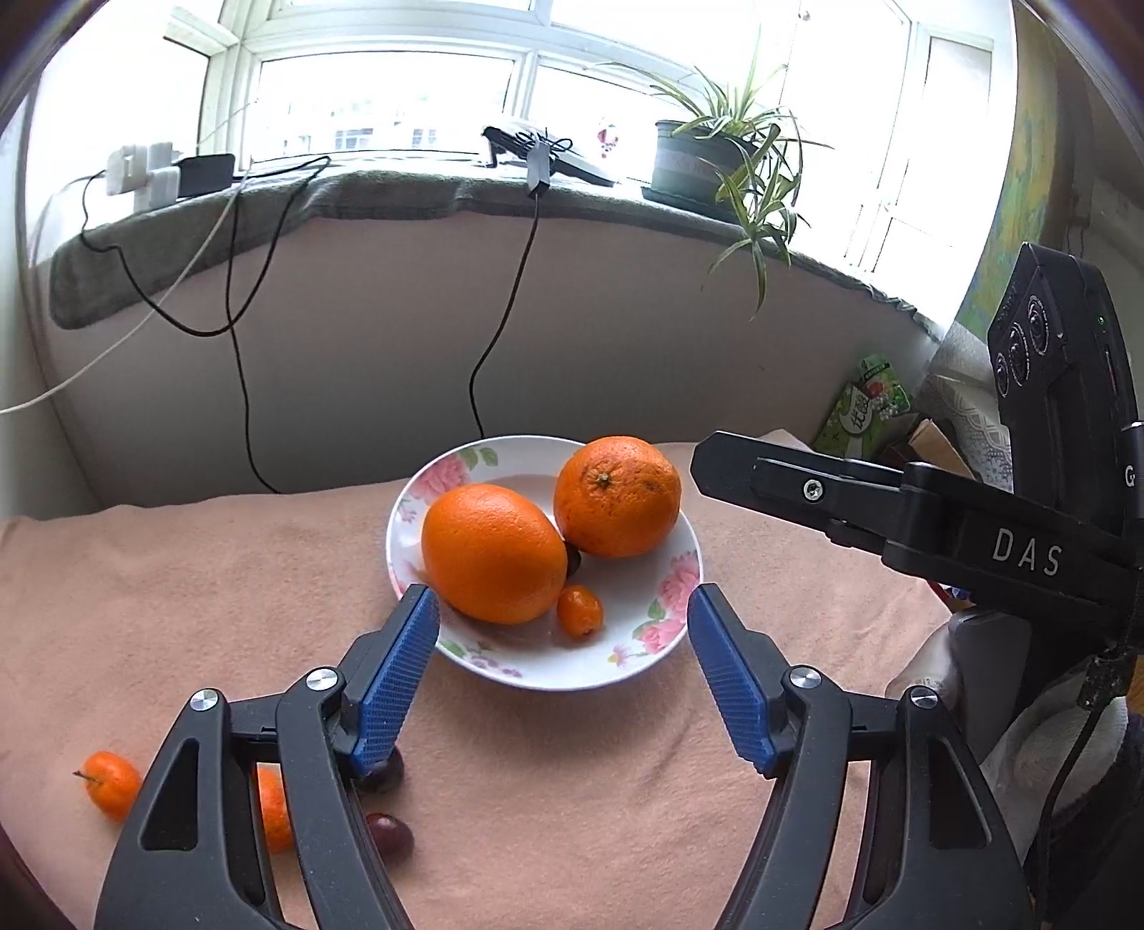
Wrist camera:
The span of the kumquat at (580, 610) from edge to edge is 2.4 centimetres.
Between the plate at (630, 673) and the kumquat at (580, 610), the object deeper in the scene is the kumquat.
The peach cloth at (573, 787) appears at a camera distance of 16.5 centimetres.
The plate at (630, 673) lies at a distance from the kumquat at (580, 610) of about 4.4 centimetres.
